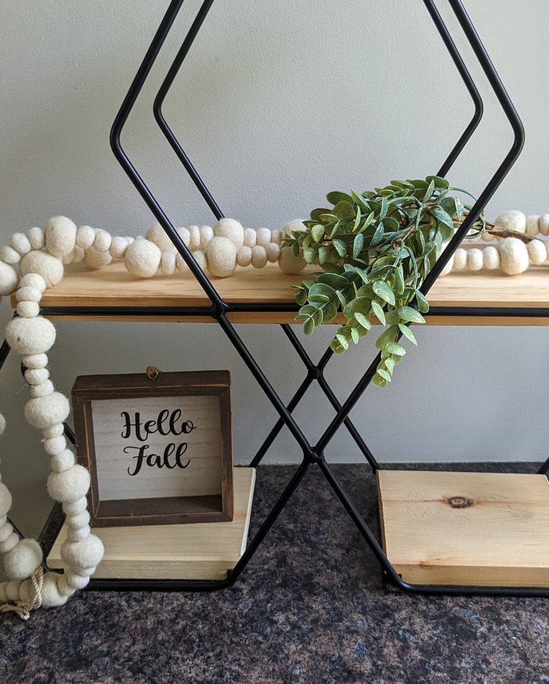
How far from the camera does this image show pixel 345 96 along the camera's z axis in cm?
82

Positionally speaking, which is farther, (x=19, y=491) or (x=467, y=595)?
(x=19, y=491)

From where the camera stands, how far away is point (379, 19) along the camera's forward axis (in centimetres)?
78

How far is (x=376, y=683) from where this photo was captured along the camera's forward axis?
2.20ft

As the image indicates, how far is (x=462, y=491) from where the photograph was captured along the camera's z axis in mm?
878

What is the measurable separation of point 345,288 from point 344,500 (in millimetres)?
242

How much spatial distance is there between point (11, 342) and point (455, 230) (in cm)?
43

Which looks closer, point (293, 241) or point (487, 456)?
point (293, 241)

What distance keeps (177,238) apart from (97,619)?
0.41m

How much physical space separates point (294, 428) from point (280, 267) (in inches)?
6.6

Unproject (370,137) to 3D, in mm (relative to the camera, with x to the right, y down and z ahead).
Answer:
(120, -256, 838)

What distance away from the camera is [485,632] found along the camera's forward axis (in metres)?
0.72

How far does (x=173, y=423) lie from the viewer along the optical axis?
786 millimetres

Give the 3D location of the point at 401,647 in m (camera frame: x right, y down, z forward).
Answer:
(0.13, 0.30, 0.71)

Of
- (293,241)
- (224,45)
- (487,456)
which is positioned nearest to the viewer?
(293,241)

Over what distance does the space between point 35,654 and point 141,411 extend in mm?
254

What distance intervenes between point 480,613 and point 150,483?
0.39 m

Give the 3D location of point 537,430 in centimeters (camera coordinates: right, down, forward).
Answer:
(38, 13, 99)

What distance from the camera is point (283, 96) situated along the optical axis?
2.70ft

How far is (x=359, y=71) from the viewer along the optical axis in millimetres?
808

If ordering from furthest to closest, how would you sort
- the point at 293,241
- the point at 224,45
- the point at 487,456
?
1. the point at 487,456
2. the point at 224,45
3. the point at 293,241

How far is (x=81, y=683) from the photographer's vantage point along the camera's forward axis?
2.26 ft
